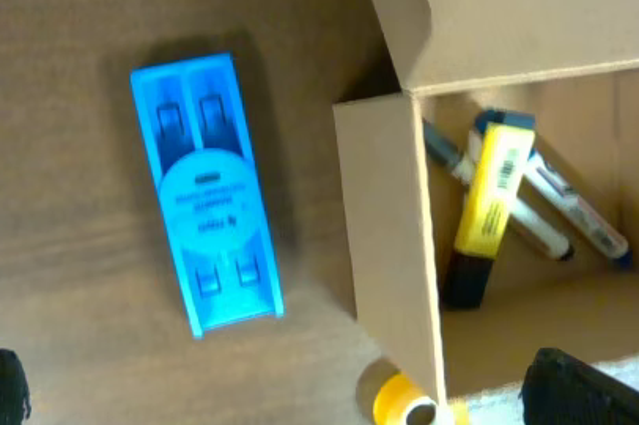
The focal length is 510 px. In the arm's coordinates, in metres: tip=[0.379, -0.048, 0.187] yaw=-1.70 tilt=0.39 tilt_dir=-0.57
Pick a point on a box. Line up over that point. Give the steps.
Box: at (537, 0)
Spot straight below the gripper: (222, 222)
Offset right in the picture ~ 0.132 m
Offset up in the picture ~ 0.105 m
Picture right, in the arm's axes = (cos(yaw), sin(yaw)) = (cos(-1.70), sin(-1.70)) = (-0.129, -0.992)
Picture up, in the arm's axes = (-sin(yaw), cos(yaw)) = (0.992, -0.129)
Move = offset right * picture right + offset up * picture up = 0.132 * (-0.129, -0.992) + 0.105 * (0.992, -0.129) = (0.087, -0.144) m
Target = tip + move = (0.379, -0.048) + (0.087, -0.144) = (0.466, -0.192) m
Distance to move = sqrt(0.087**2 + (-0.144)**2) = 0.168 m
Lined up to begin with (within 0.02 m)? 0.168 >= 0.02, so no
